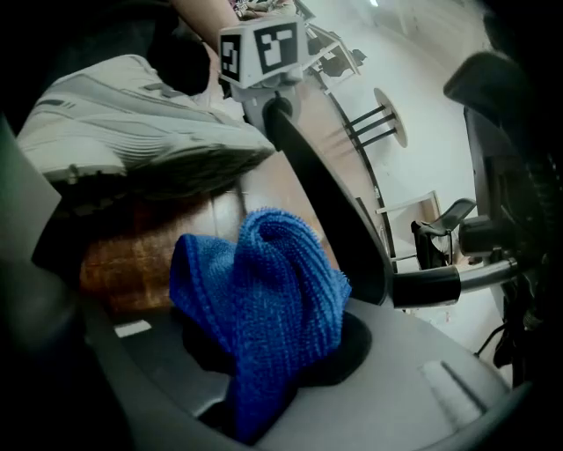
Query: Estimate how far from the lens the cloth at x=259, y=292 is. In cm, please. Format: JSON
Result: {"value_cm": 6.0}
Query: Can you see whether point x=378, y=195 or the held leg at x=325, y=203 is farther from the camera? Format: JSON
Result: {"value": "point x=378, y=195"}
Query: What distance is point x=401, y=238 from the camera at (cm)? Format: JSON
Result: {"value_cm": 183.0}
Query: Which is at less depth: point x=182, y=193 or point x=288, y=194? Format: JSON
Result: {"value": "point x=182, y=193"}
